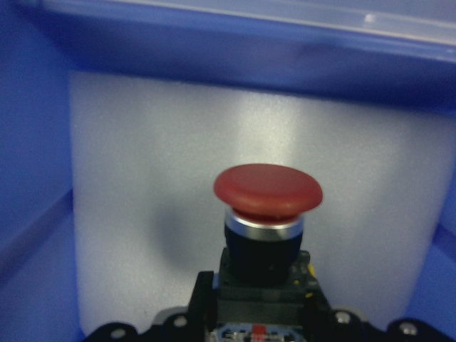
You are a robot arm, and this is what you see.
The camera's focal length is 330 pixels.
How far is the red button at (261,192) laterally from where the fingertips are? Answer: 0.1 cm to the right
Looking at this wrist-camera photo, should the end effector go up or down to be pointed right at the red button at (261,192)? Answer: up
